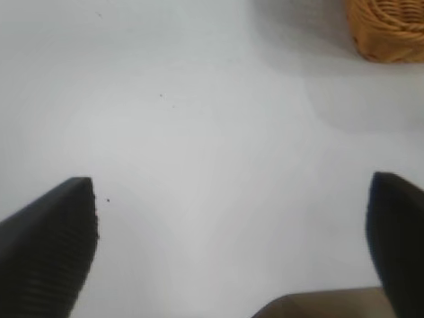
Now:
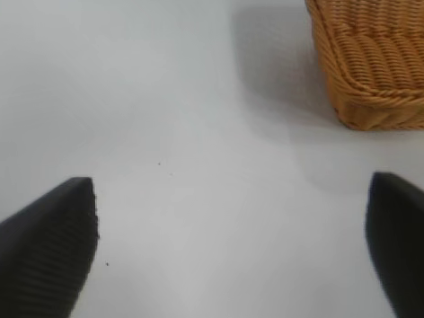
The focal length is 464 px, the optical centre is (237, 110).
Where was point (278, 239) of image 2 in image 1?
[285, 178]
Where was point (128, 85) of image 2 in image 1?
[127, 3]
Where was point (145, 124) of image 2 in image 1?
[147, 49]
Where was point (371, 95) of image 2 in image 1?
[400, 30]
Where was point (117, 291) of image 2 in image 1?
[119, 227]
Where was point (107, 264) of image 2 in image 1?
[108, 199]
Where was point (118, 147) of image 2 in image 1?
[117, 74]
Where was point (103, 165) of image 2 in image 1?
[102, 94]
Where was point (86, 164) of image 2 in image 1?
[83, 92]
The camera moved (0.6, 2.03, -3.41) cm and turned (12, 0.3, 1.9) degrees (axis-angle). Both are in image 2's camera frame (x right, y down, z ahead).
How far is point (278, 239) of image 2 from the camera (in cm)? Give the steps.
Same point in image 1: (285, 178)
Lens distortion: small
Without the rotation = (285, 178) rotated by (-12, -0.3, -1.9) degrees = (289, 280)
Disparity in y = 280 - 239 = 41 px
Pixels from centre = 280 - 110 = 170 px
Depth = (focal length × move down - pixels from centre × move ahead) / disparity = (464 × 2.03 - 170 × (-3.41)) / 41 = (941.92 - (-579.7)) / 41 = 1521.62 / 41 = 37.1 cm
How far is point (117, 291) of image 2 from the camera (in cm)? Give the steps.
Same point in image 1: (119, 227)
Lens distortion: small
Without the rotation = (119, 227) rotated by (-12, -0.3, -1.9) degrees = (113, 342)
Disparity in y = 342 - 291 = 51 px
Pixels from centre = 342 - 110 = 232 px
Depth = (focal length × move down - pixels from centre × move ahead) / disparity = (464 × 2.03 - 232 × (-3.41)) / 51 = (941.92 - (-791.12)) / 51 = 1733.04 / 51 = 34.0 cm
